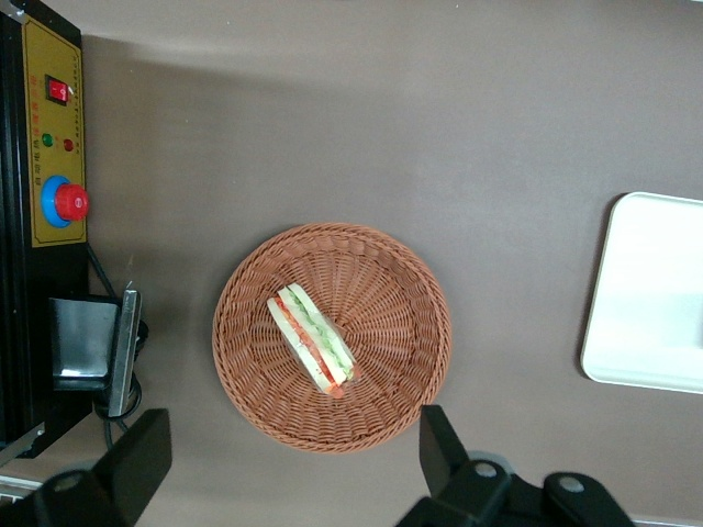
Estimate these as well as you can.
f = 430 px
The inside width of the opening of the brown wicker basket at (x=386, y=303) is 27.2 cm.
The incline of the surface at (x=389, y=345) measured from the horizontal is 2 deg.
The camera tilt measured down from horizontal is 83 deg.
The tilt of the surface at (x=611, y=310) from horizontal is 1 deg.
